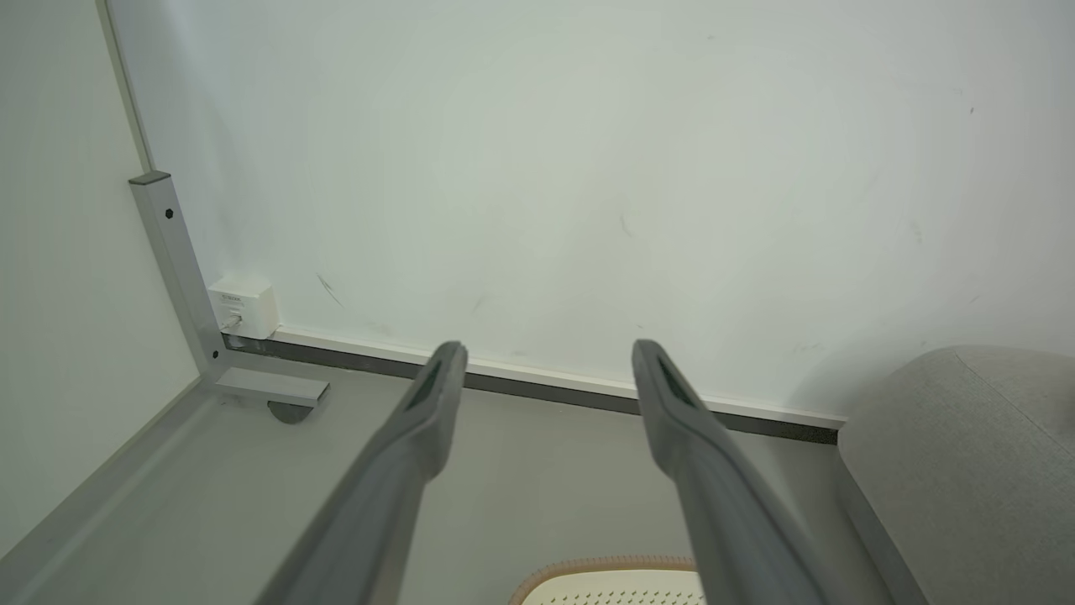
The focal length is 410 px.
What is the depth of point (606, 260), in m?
0.61
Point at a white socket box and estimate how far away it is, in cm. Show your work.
Location: (244, 309)
Edges: (243, 278), (243, 336)
Apparent span = 336 − 278 = 58 px
Actual span ≈ 9.6 cm
Distance from the camera = focal length × actual span / apparent span = 410 × 9.6 / 58 = 67.9 cm
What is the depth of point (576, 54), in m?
0.48
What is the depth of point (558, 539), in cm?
52.9
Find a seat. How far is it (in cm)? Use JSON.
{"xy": [966, 470], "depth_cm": 42.8}
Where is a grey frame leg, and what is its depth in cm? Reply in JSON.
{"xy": [180, 269], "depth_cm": 49.8}
